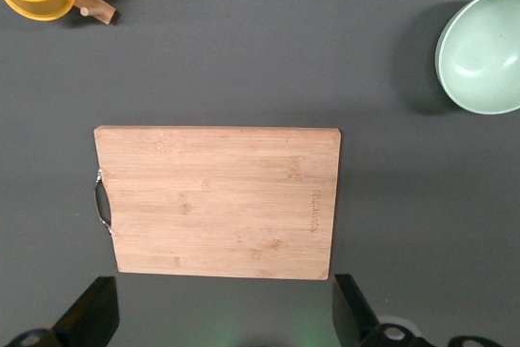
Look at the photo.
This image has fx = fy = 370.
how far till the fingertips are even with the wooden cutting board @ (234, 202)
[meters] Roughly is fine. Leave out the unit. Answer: 0.36
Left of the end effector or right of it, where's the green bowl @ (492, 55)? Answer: right
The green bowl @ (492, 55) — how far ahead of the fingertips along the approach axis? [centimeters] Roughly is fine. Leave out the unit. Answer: 28
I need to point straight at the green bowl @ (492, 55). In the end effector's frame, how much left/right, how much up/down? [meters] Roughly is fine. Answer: 0.30 right, 0.16 up
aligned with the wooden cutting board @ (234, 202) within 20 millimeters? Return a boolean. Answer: false
